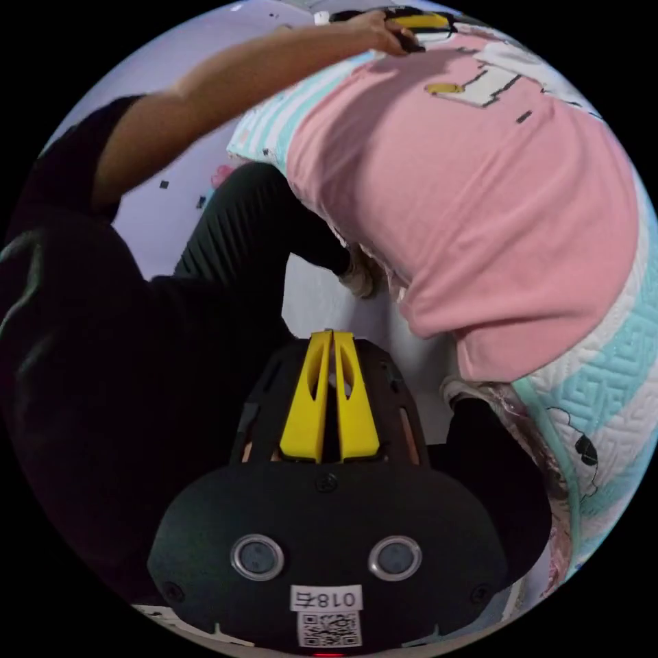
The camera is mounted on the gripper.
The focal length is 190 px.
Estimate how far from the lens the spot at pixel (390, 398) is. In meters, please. 0.075
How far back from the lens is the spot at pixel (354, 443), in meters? 0.060
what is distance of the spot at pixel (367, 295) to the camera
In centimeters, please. 61.4
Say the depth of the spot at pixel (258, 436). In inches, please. 2.4
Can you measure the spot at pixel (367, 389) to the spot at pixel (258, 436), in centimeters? 4.7
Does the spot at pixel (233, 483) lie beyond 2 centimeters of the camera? yes
